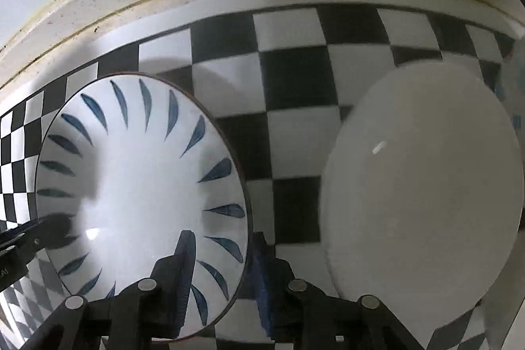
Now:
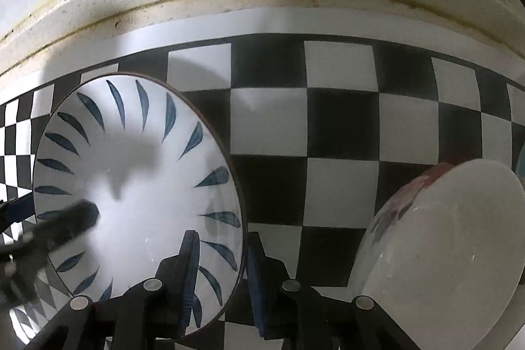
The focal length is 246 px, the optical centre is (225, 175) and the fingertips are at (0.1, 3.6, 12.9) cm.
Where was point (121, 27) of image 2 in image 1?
[100, 31]
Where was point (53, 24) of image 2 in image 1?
[41, 36]
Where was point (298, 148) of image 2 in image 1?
[257, 104]
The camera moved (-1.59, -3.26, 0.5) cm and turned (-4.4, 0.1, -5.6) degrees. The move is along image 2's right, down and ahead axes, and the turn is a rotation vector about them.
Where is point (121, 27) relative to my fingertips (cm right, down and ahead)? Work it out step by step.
Same point in image 1: (100, 31)
Lens distortion: too large to triangulate
Depth by eye ≈ 14.3 cm
Right of the camera ≈ -7.5 cm
Down from the camera ≈ -10.8 cm
From the fingertips = (right, down, depth) − fingertips = (-7.5, -10.8, 14.3) − (0.1, 3.6, 12.9) = (-7.6, -14.4, 1.4) cm
Between the fingers? no
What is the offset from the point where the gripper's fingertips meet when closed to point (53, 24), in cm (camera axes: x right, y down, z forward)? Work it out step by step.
Same point in image 1: (41, 36)
Lens distortion: too large to triangulate
Depth by eye ≈ 13.9 cm
Right of the camera ≈ -14.6 cm
Down from the camera ≈ -12.7 cm
From the fingertips = (right, down, depth) − fingertips = (-14.6, -12.7, 13.9) − (0.1, 3.6, 12.9) = (-14.7, -16.3, 1.0) cm
Between the fingers? no
